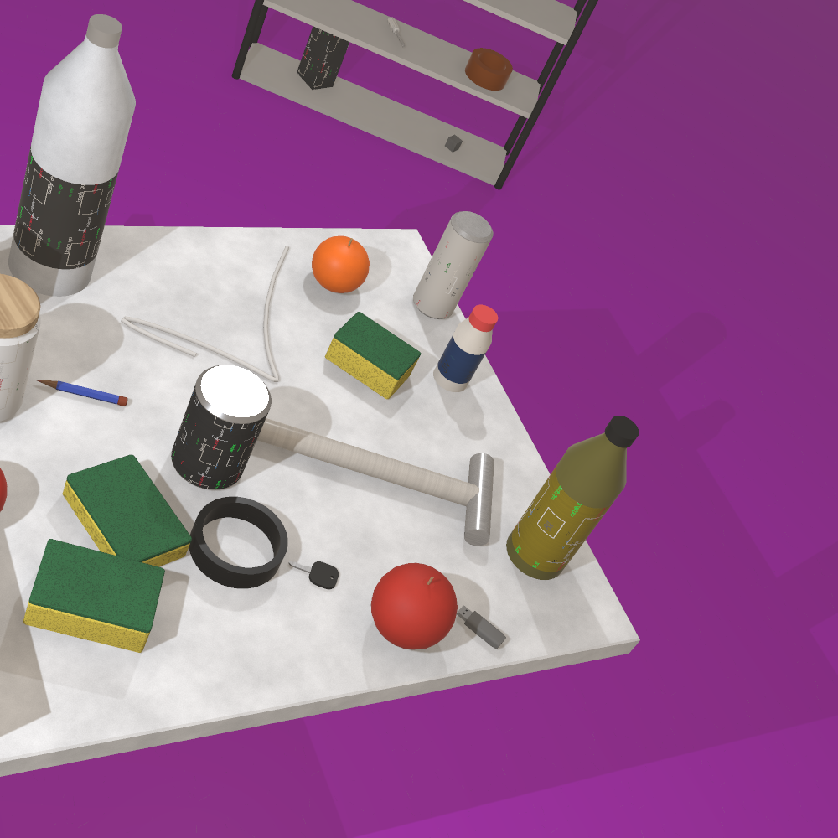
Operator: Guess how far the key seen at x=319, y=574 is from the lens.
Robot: approximately 1.29 metres
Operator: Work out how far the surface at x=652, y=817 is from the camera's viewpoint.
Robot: approximately 2.37 metres
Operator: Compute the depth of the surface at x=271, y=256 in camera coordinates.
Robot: approximately 1.59 metres
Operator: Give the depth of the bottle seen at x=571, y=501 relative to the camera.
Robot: approximately 1.31 metres
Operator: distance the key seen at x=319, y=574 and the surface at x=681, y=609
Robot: approximately 1.59 metres
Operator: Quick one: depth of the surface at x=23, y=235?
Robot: approximately 1.37 metres
